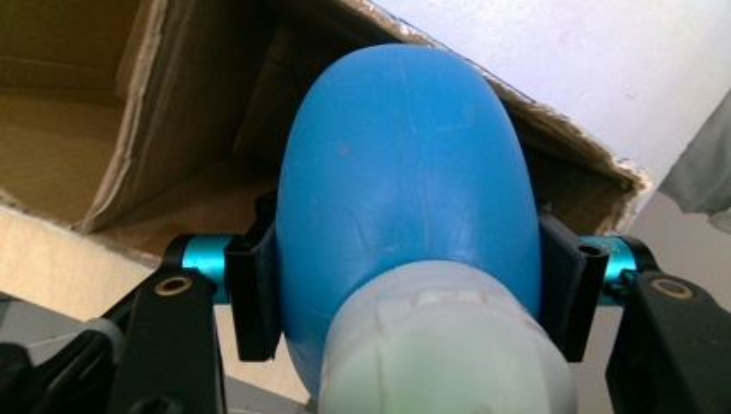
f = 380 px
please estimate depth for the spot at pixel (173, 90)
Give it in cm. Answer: Around 12.3 cm
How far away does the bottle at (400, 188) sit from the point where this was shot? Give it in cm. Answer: Around 7.4 cm
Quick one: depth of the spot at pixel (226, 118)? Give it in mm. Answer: Around 211 mm
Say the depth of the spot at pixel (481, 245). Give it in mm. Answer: Around 74 mm
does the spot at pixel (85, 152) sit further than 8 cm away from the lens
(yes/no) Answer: Yes
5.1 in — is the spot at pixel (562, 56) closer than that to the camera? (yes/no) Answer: No
